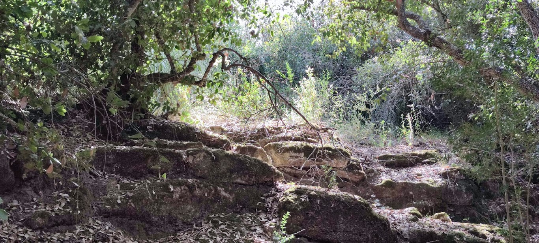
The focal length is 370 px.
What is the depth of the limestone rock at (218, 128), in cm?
596.1
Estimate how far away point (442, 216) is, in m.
4.75
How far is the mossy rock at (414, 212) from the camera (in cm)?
453.5
